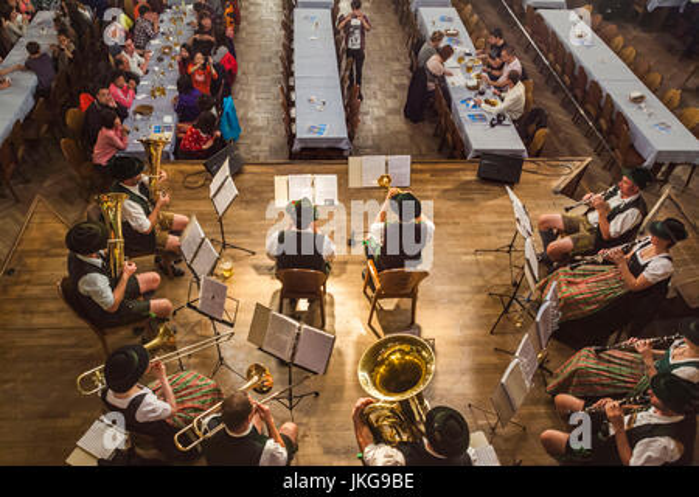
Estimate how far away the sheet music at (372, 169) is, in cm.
582.0
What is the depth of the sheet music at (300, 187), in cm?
589.1
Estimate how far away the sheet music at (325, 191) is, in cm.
599.6
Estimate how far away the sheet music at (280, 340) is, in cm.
398.4
